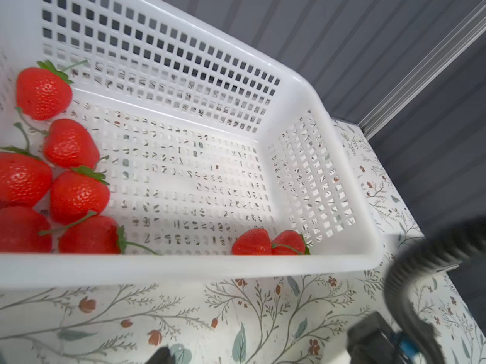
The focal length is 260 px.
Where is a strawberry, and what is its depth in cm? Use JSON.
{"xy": [80, 193], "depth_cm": 20.1}
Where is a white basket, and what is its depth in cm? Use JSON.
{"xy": [209, 124], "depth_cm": 34.9}
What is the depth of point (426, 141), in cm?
62.5
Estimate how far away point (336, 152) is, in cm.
29.4
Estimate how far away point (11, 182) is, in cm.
18.2
